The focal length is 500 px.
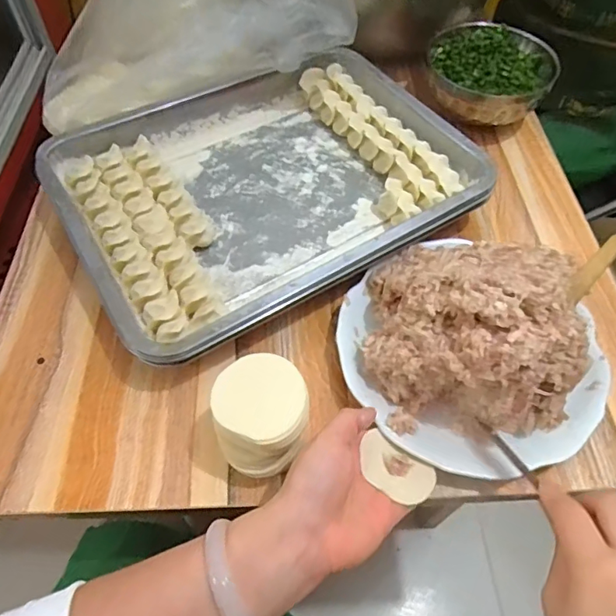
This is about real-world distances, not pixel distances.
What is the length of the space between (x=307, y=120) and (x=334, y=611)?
2.860 feet

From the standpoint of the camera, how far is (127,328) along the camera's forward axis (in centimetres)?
39.7

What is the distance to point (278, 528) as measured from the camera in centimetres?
29.0

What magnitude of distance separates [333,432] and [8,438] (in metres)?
0.274

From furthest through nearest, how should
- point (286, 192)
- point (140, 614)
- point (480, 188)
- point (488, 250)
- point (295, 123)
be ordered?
point (295, 123) → point (286, 192) → point (480, 188) → point (488, 250) → point (140, 614)

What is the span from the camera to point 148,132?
545 mm

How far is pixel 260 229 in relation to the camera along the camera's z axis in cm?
50.2

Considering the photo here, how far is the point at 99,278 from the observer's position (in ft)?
1.370

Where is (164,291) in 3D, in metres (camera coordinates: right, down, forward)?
(-0.123, -0.014, 0.433)

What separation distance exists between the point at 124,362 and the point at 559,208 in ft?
1.556

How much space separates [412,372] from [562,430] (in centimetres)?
13.1

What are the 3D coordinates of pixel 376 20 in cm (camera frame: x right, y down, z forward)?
(8.6, -36.4, 63.9)

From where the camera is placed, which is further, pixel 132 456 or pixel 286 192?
pixel 286 192

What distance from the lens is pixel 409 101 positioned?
565 mm

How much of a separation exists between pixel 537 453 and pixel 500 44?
493 mm

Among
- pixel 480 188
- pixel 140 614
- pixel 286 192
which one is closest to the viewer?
pixel 140 614

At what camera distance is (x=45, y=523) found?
1.124 meters

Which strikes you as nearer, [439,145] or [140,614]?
[140,614]

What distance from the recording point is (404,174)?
0.509 m

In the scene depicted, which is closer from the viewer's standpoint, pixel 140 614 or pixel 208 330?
pixel 140 614

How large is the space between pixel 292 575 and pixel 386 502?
0.087 meters

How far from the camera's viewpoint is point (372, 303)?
45.0 centimetres

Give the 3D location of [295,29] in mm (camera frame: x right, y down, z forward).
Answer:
(-13, -298, 541)
